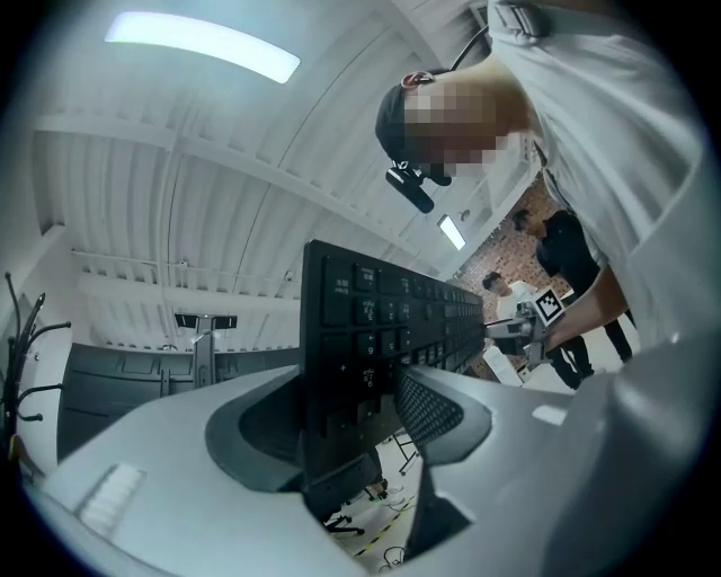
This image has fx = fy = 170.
(1) What's the camera's distance to the surface at (290, 169)?
Solution: 119.6 cm.
(2) What's the camera's distance to the keyboard at (383, 328)?
Solution: 10.2 cm.
(3) What's the camera's distance to the surface at (375, 356)?
Solution: 9.6 cm.
(4) What's the camera's distance to the surface at (290, 242)?
Solution: 169.4 cm.
(5) What's the camera's distance to the surface at (363, 273)?
Solution: 9.9 cm.
(6) What's the camera's distance to the surface at (309, 398)?
Solution: 7.0 cm.
